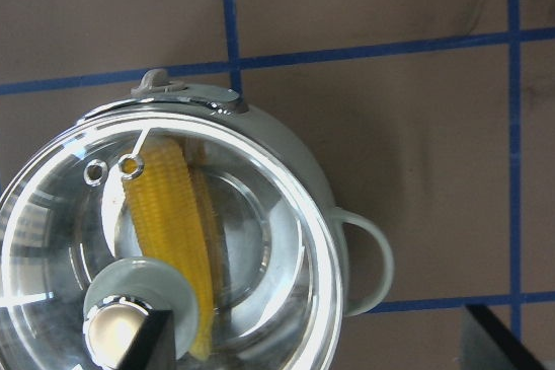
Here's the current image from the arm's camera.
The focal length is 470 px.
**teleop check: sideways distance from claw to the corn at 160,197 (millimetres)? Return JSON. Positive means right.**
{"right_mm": -97}

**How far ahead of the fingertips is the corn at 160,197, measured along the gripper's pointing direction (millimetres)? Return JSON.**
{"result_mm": 174}

